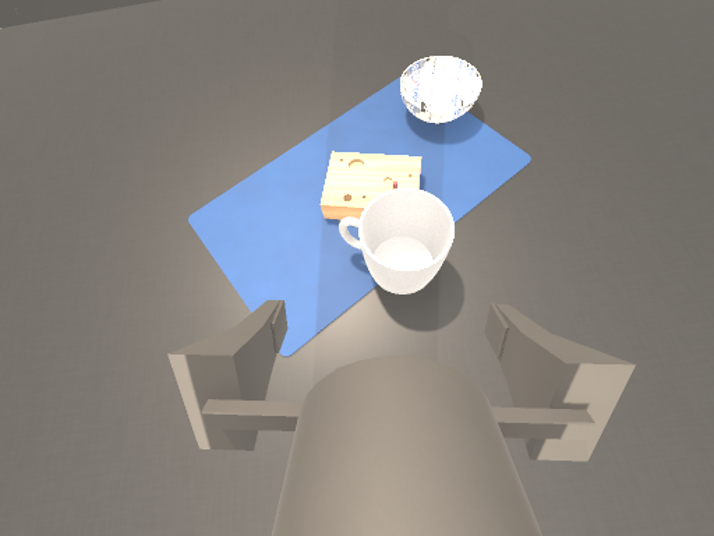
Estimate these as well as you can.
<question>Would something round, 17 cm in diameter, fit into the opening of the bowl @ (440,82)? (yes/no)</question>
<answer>no</answer>
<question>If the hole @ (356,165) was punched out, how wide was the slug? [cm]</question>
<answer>2</answer>
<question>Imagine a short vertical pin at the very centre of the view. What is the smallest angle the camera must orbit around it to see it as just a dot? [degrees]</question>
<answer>24</answer>
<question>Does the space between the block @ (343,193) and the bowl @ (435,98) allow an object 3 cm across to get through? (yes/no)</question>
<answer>yes</answer>
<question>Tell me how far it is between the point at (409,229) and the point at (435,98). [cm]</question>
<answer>26</answer>
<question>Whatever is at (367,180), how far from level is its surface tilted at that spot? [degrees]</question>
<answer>0</answer>
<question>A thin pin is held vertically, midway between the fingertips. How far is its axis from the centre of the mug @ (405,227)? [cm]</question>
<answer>13</answer>
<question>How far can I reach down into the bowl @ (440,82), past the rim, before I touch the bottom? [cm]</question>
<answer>5</answer>
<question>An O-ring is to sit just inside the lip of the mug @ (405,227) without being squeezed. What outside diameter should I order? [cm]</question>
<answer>9</answer>
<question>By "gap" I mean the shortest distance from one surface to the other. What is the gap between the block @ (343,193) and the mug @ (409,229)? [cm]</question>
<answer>1</answer>
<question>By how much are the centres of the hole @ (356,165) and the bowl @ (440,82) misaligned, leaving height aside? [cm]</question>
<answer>18</answer>
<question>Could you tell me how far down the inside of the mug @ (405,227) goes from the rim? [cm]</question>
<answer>9</answer>
